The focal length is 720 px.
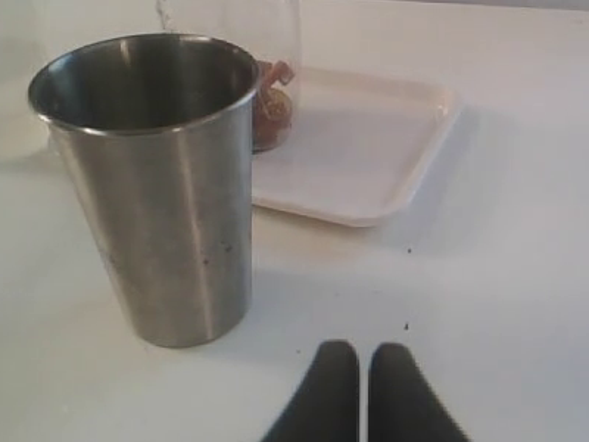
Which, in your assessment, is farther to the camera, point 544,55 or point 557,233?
point 544,55

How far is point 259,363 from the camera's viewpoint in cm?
33.2

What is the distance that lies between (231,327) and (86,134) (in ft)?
0.425

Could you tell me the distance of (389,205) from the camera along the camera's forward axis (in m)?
0.422

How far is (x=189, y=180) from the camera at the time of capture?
0.276 m

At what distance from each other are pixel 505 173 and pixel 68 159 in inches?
10.86

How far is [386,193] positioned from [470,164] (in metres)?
0.066

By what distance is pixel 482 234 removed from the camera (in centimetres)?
39.7

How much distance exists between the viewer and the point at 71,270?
395 mm

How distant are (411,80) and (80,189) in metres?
0.314

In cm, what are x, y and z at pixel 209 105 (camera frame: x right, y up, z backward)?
(-3.7, 5.1, -32.5)

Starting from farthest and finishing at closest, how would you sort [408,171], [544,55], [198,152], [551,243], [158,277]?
[544,55] > [408,171] > [551,243] > [158,277] > [198,152]

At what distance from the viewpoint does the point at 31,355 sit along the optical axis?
0.347 metres

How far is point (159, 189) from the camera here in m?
0.274

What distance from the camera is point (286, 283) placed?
375mm

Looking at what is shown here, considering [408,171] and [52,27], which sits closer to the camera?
[408,171]

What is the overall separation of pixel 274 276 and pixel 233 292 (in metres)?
0.050

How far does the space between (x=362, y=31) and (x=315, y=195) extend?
0.877 ft

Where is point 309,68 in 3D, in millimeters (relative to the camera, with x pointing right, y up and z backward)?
(12, 119, -568)

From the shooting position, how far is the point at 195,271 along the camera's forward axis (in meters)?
0.310

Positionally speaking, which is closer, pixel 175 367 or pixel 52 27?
pixel 175 367

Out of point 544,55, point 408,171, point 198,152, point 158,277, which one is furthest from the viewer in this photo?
point 544,55

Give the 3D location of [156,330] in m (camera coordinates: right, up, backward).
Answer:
(-0.062, -0.050, -0.336)
